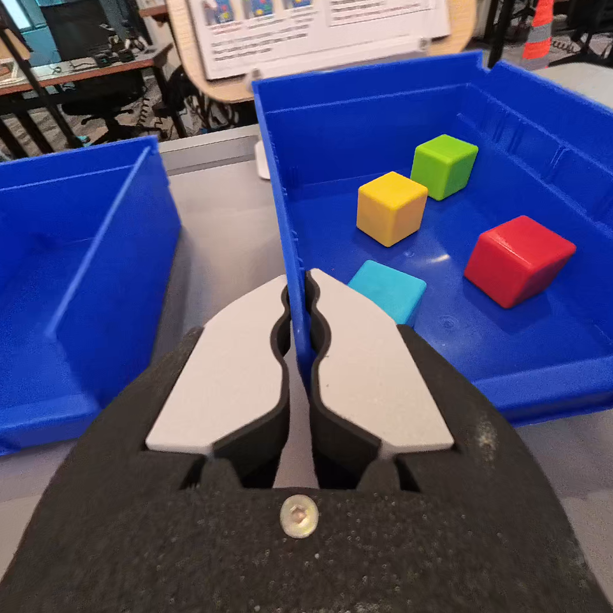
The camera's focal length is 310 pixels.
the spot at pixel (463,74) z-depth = 28.4 centimeters
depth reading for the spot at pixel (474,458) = 6.2 centimeters
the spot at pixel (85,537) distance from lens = 5.1 centimeters
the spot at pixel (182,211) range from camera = 42.2 centimeters
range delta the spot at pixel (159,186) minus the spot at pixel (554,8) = -191.7 centimeters
